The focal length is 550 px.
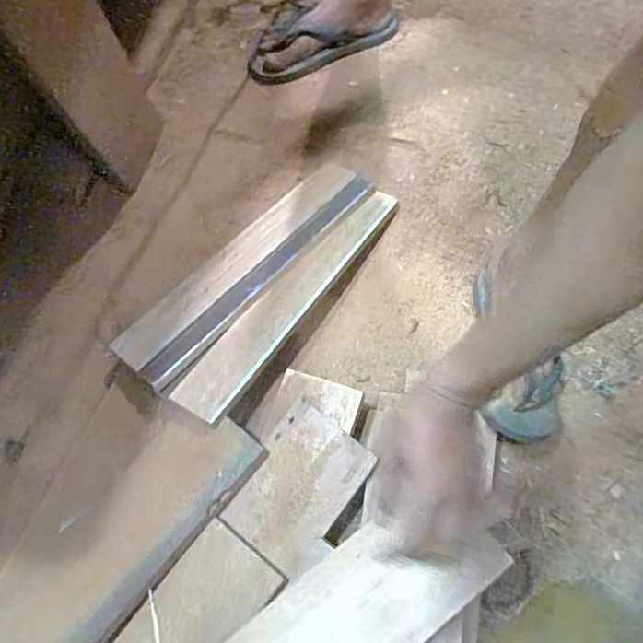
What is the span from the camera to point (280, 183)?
2.893 ft

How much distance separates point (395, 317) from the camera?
2.692 ft

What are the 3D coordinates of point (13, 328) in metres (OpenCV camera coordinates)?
(-0.412, 0.009, 0.740)

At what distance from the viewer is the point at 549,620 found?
0.65 m

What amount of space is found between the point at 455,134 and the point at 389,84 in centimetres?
15.4

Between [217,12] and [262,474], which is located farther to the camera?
[217,12]

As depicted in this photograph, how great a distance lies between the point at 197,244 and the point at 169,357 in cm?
20.2

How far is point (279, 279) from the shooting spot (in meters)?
0.79

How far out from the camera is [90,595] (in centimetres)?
61.9

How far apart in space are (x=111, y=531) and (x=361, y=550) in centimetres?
30.5

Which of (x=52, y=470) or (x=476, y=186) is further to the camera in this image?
(x=476, y=186)

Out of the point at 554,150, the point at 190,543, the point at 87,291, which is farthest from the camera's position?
the point at 554,150

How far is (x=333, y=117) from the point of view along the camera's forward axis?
93.7 cm

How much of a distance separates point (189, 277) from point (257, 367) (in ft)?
0.62

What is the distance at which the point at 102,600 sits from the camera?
61.2 cm

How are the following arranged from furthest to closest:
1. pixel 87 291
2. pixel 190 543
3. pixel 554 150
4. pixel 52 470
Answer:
pixel 554 150, pixel 87 291, pixel 52 470, pixel 190 543

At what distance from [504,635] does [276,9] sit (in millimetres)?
1052

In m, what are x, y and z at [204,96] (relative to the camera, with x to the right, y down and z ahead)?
(-0.195, -0.377, 0.925)

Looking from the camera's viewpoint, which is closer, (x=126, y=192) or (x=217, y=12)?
(x=126, y=192)

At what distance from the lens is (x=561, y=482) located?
0.74 m

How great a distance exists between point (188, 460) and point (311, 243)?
0.35 metres

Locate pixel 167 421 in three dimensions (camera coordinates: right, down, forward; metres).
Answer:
(-0.201, 0.130, 0.719)

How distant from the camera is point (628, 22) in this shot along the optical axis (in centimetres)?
100.3
